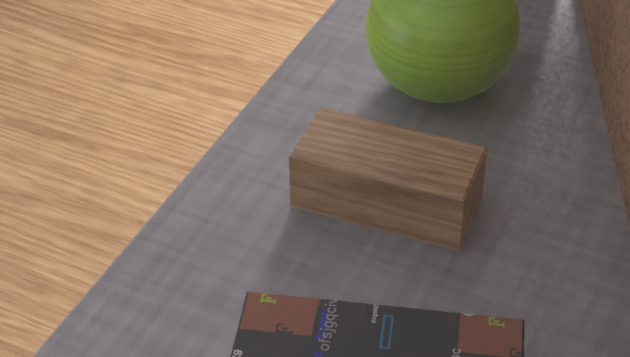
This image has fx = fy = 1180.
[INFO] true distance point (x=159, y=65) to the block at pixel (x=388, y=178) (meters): 1.344
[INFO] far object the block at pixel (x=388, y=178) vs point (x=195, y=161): point (x=195, y=161)
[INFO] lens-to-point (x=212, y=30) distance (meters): 1.789
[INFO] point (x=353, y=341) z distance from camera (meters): 0.349
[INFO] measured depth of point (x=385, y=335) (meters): 0.351
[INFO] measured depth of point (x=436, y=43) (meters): 0.448
